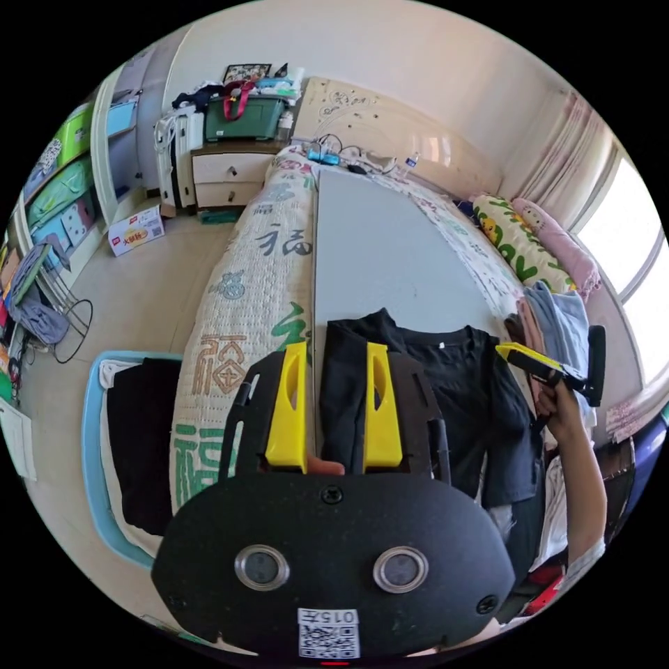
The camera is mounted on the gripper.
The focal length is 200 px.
i need the depth for the point at [170, 265] 90.0 cm.
hey which is further back, the point at [234, 192] or the point at [380, 287] The point at [234, 192].
Depth to the point at [497, 283], please. 65.0 cm.
